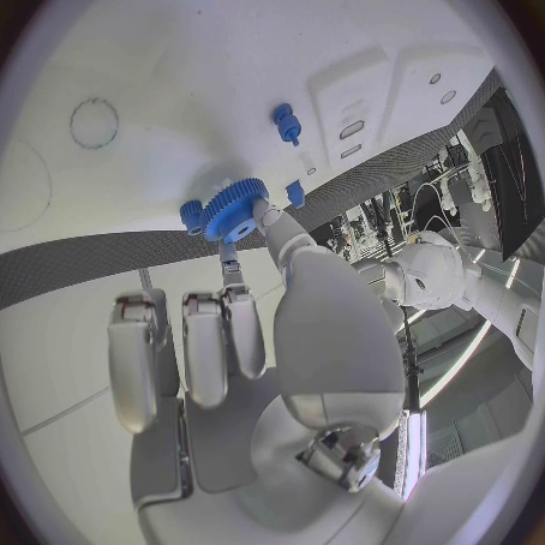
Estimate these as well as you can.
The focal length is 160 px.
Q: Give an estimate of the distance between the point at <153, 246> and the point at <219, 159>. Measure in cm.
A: Around 14.6 cm
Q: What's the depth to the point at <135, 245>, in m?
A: Around 0.150 m
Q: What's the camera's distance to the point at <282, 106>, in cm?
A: Around 8.1 cm
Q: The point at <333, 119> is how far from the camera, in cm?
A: Around 10.0 cm
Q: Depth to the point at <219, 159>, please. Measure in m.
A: Around 0.104 m
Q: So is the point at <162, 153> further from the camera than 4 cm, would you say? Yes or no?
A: Yes
